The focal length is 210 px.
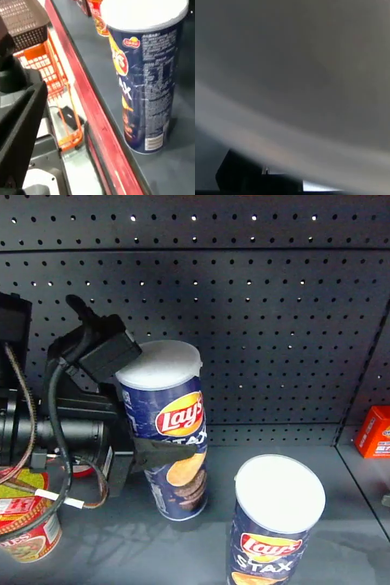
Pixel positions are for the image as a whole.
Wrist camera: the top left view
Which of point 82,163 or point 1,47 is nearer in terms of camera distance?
point 1,47

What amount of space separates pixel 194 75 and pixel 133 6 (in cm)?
25.8

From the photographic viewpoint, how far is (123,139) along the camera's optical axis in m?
0.32

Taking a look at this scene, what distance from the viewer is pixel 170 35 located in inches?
6.23

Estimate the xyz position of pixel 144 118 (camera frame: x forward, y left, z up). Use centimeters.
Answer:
(23.7, -5.3, -2.4)

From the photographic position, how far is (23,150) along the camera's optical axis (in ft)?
0.31

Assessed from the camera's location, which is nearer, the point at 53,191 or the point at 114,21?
the point at 114,21

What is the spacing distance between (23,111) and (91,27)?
0.47 metres

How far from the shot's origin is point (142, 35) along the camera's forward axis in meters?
0.16

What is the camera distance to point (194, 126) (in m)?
0.31

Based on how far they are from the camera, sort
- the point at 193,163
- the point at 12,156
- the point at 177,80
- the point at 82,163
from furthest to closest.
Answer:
the point at 82,163 → the point at 177,80 → the point at 193,163 → the point at 12,156

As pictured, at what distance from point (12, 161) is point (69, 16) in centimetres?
57.0

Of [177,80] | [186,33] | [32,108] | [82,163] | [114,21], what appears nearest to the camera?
[32,108]

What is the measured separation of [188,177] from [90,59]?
0.951ft

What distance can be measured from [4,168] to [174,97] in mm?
318

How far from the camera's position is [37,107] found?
11.1cm

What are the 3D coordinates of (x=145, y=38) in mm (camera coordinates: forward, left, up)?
(158, -36, 44)

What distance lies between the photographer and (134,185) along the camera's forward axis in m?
0.28

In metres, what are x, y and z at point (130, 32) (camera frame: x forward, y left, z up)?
(0.157, -0.025, 0.048)

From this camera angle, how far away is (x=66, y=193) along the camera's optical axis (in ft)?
1.40

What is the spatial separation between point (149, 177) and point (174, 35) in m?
0.19

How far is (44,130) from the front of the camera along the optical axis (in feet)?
1.63
